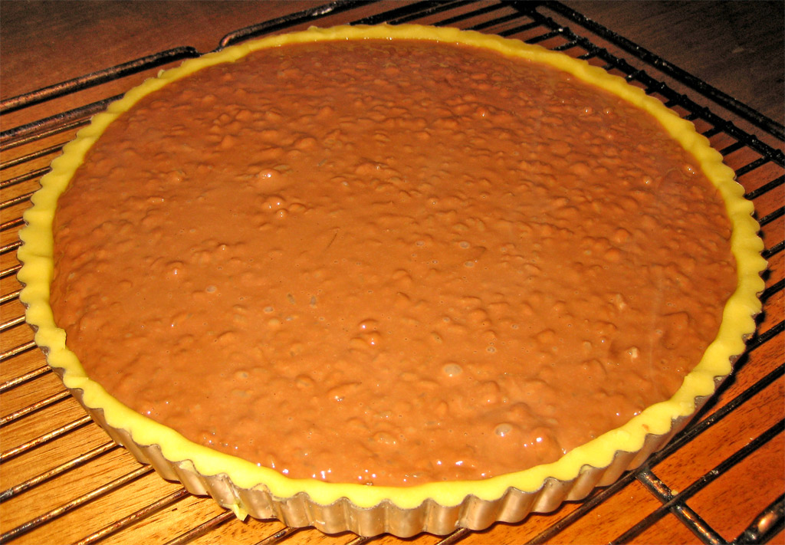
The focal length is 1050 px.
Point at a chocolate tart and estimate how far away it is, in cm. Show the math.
Location: (420, 498)
Edges: (46, 355), (750, 333)
Size in pixels = √((750 − 46)² + (355 − 333)²) = 704 px
Actual size ≈ 26.3 cm
Distance = focal length × actual size / size in pixels = 1050 × 26.3 / 704 = 39.2 cm
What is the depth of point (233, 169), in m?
0.469
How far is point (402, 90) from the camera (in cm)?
51.3
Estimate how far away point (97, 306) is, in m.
0.422
